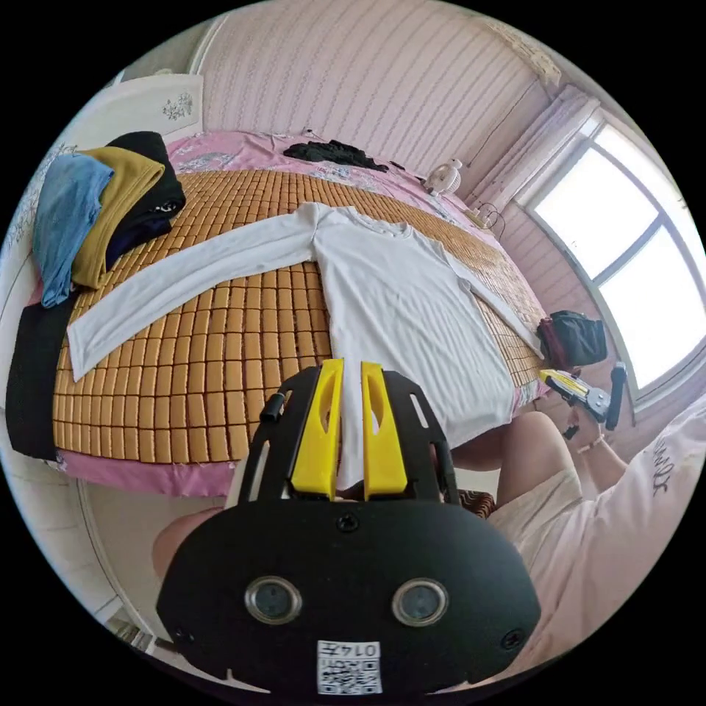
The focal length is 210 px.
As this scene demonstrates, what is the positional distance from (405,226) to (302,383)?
0.751 meters

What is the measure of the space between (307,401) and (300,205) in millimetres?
615

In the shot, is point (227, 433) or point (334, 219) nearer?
point (227, 433)

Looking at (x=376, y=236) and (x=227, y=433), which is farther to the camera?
(x=376, y=236)

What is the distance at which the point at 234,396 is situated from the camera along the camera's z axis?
9.64 inches

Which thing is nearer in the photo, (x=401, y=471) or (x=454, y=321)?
(x=401, y=471)

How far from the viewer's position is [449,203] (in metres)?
1.238

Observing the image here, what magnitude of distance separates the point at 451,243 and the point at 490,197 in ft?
5.638

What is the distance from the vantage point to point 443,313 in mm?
489

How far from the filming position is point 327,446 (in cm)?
7.3

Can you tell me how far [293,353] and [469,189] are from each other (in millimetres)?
2669

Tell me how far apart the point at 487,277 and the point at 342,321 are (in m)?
0.825

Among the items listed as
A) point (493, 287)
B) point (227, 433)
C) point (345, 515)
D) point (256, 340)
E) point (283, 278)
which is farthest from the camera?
point (493, 287)

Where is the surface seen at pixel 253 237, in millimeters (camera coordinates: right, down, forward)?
(-218, -262, 368)

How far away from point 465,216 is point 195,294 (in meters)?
1.800

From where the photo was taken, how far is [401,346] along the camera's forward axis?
390mm

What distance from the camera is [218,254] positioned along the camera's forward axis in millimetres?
318

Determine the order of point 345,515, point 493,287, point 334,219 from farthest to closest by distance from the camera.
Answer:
point 493,287
point 334,219
point 345,515

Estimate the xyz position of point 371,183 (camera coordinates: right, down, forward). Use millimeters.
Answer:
(82, -876, 805)

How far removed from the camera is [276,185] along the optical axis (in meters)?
0.504

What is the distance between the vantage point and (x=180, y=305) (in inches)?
10.10

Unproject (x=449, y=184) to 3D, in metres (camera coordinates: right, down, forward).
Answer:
(0.635, -1.182, 1.003)

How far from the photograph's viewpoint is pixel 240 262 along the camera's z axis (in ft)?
1.049
